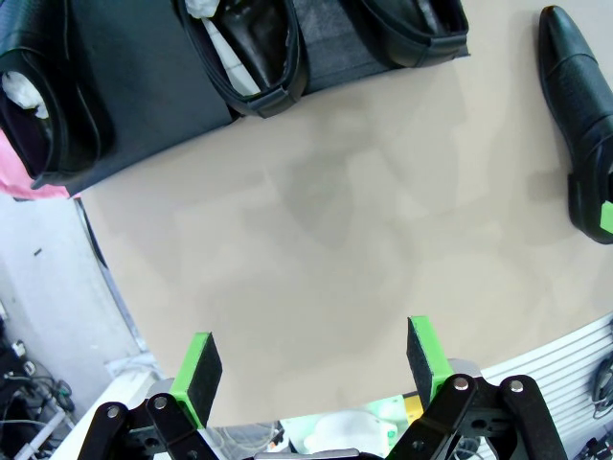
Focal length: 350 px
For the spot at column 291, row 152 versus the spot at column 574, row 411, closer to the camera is the spot at column 291, row 152.
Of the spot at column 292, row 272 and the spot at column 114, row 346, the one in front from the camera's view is the spot at column 292, row 272.
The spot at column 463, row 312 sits 39.0cm from the camera.
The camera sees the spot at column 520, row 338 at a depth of 39.5cm.
